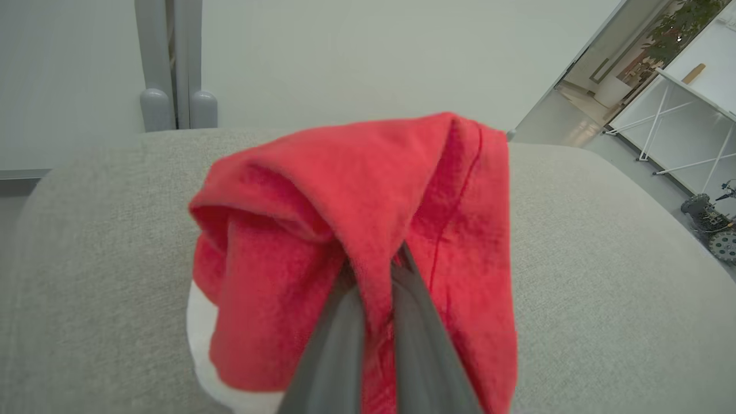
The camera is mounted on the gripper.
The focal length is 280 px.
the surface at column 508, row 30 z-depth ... 64.1 cm
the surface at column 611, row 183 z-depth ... 55.0 cm
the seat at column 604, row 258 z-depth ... 33.2 cm
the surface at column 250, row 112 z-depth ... 54.0 cm
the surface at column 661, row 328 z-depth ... 28.1 cm
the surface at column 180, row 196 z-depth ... 19.4 cm
